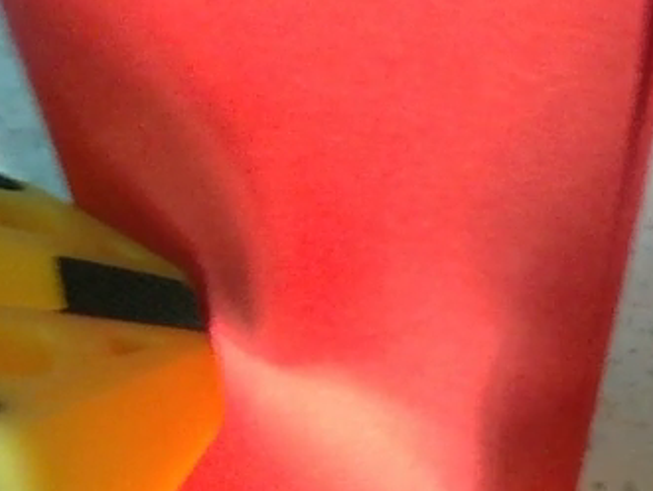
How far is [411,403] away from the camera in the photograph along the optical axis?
9.9 centimetres

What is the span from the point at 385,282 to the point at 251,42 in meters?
0.034

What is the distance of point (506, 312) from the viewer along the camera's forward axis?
83 mm

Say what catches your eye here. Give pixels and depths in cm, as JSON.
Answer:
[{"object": "paper", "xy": [358, 83], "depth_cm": 8.7}]

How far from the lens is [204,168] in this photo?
112 millimetres

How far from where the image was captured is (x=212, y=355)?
0.110 m

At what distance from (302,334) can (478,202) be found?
0.126 feet

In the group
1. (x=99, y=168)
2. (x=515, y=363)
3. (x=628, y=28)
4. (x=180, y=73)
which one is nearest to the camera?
(x=628, y=28)

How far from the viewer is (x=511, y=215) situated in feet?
0.256

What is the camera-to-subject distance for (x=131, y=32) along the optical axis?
113mm

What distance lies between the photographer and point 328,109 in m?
0.092

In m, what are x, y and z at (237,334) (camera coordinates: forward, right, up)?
(0.121, -0.013, -0.014)

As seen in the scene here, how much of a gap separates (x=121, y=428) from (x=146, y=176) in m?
0.044

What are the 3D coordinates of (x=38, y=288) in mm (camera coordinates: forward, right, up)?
(119, -42, -7)

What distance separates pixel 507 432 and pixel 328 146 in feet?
0.132

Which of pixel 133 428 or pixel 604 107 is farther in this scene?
pixel 133 428

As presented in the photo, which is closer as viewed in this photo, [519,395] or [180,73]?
[519,395]

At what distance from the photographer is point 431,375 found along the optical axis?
0.094 metres
